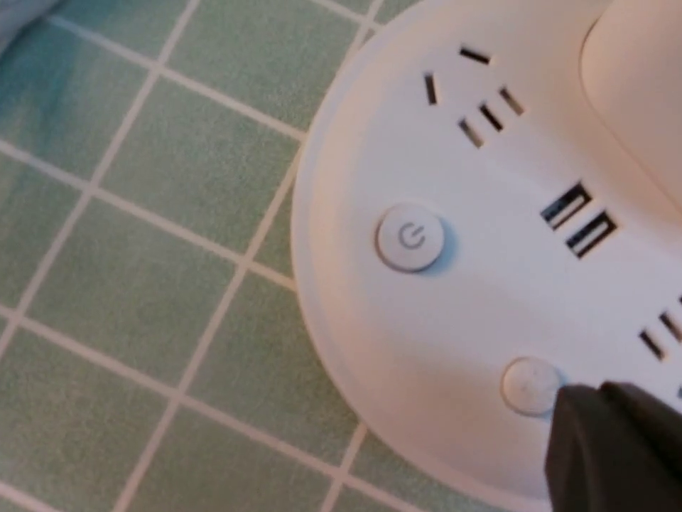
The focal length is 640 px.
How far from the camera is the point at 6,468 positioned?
0.165m

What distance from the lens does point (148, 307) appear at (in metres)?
0.172

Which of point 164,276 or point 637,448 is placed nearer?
point 637,448

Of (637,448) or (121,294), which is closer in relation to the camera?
(637,448)

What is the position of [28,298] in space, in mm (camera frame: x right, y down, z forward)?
(-83, 11, 172)

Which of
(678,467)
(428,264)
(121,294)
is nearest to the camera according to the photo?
(678,467)

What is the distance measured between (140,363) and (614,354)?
117 millimetres

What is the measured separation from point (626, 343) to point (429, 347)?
44mm

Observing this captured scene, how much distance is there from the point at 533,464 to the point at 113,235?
4.75 inches

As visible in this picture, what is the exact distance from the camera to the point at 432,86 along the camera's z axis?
15.2cm

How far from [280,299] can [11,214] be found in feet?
0.249

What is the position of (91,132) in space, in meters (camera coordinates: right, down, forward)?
(-0.069, -0.034, 0.180)

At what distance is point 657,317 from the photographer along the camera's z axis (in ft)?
0.472

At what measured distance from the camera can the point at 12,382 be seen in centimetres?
16.8

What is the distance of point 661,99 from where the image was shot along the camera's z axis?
0.130 meters

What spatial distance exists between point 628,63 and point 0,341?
16.5 cm

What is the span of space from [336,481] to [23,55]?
0.477 feet

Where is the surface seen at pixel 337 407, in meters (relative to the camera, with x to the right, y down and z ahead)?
(-0.001, 0.040, 0.169)

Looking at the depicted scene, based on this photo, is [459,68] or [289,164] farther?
[289,164]

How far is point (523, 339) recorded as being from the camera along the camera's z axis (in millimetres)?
142

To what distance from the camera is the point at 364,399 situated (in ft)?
0.467

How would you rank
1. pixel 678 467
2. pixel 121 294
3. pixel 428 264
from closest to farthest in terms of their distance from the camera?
pixel 678 467
pixel 428 264
pixel 121 294

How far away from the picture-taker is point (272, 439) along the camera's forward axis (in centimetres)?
16.8
